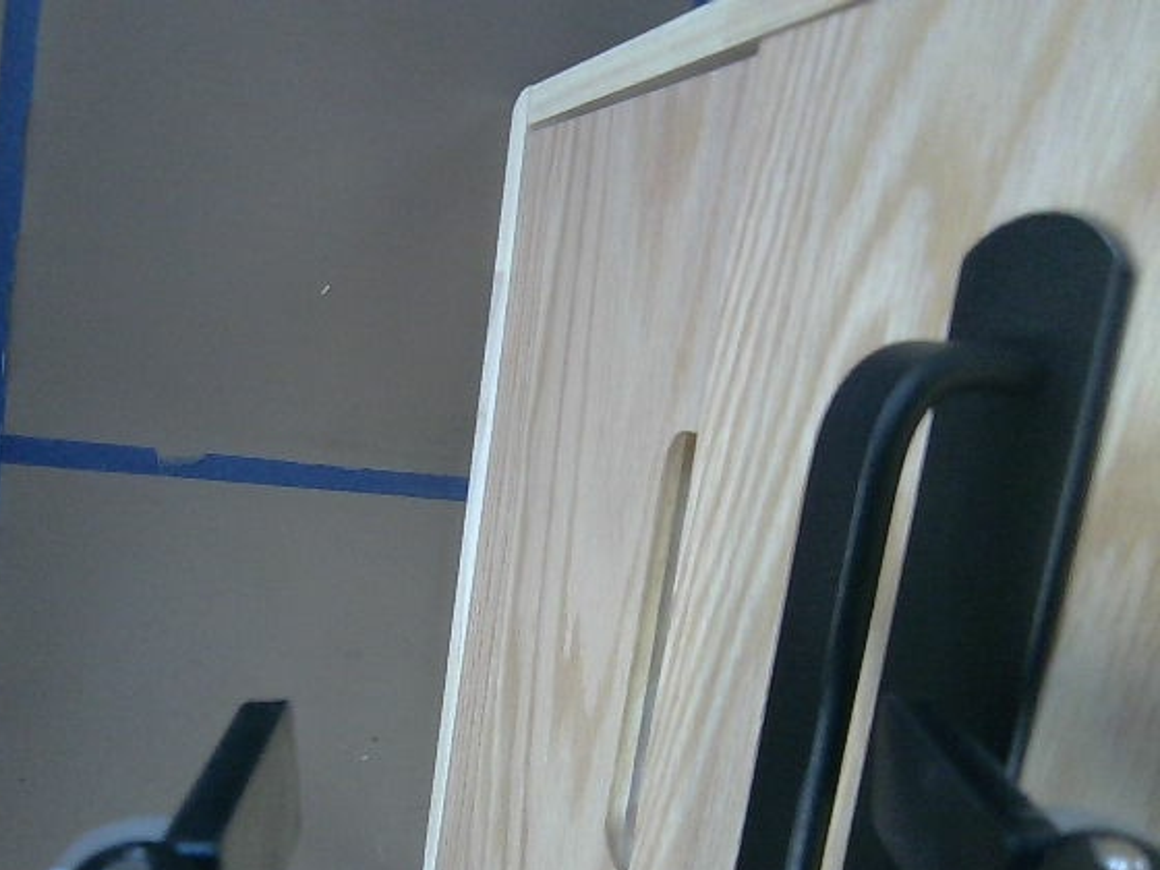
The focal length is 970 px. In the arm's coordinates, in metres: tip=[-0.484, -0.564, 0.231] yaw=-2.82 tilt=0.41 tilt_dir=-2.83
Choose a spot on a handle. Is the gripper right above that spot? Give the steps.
Handle: at (842, 686)
Going straight down, the gripper lands at: (320, 485)
Error right in the picture ≈ 0.028 m
Error up in the picture ≈ 0.013 m, after correcting for the viewing angle (in raw pixels, the point is below the landing spot)
Picture right, in the arm's axes = (cos(yaw), sin(yaw)) = (cos(-2.82), sin(-2.82)) = (-0.949, -0.316)
Picture up, in the arm's axes = (-sin(yaw), cos(yaw)) = (0.316, -0.949)
Move = error right * picture right + error up * picture up = 0.028 * (-0.949, -0.316) + 0.013 * (0.316, -0.949) = (-0.022, -0.021) m
New position = tip + move = (-0.484, -0.564) + (-0.022, -0.021) = (-0.506, -0.585) m
Distance to move = sqrt((-0.022)^2 + (-0.021)^2) = 0.030 m
Lined up (within 0.02 m)? 0.030 >= 0.02, so no
